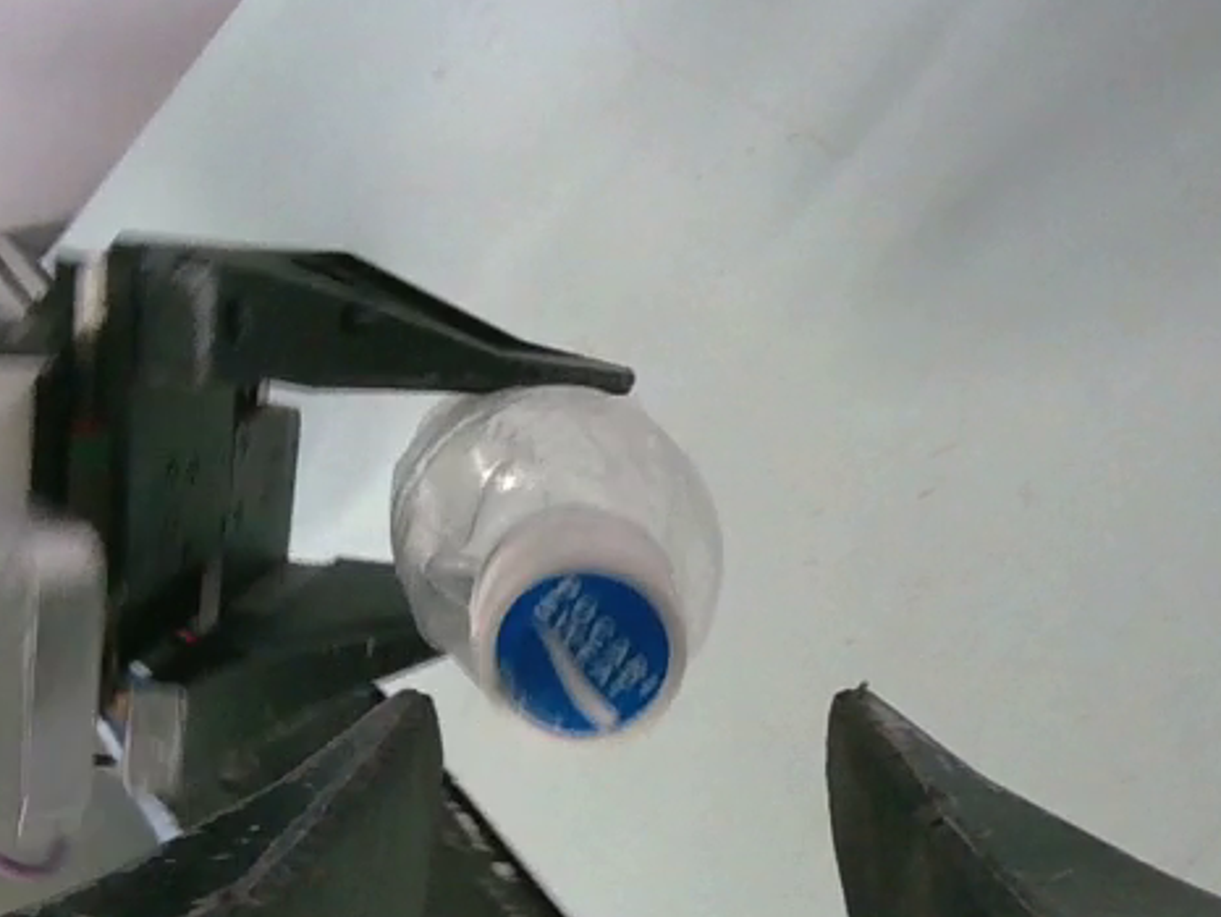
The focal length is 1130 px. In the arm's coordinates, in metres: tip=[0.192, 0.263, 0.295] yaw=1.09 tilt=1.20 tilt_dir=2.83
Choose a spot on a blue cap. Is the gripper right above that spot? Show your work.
Blue cap: pixel (577, 651)
Going straight down, the gripper lands at: (656, 719)
Error right in the image ≈ -0.009 m
Error up in the image ≈ 0.009 m
Image right, in the arm's axes = (cos(yaw), sin(yaw)) = (cos(1.09), sin(1.09)) = (0.462, 0.887)
Image up, in the arm's axes = (-sin(yaw), cos(yaw)) = (-0.887, 0.462)
Move = error right × image right + error up × image up = -0.009 × (0.462, 0.887) + 0.009 × (-0.887, 0.462) = (-0.012, -0.004) m
New position = tip + move = (0.192, 0.263) + (-0.012, -0.004) = (0.180, 0.259) m
Distance to move = √((-0.012)² + (-0.004)²) = 0.013 m
Lined up (within 0.02 m)? 0.013 < 0.02, so yes
